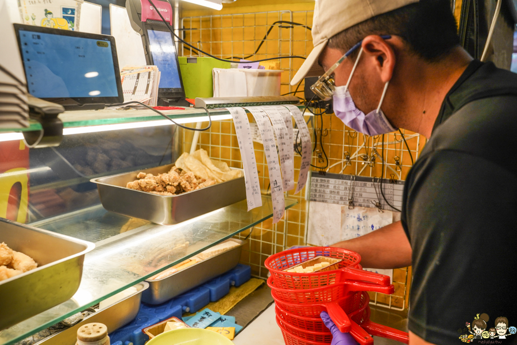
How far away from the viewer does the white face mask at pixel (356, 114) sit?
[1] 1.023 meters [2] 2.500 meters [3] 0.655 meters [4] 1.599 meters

[1]

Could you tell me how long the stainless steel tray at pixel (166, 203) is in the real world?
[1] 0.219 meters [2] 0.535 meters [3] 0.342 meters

[3]

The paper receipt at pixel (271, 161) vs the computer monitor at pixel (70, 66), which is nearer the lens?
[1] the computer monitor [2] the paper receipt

[1]

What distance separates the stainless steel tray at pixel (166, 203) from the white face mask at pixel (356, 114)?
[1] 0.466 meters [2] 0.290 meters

[1]

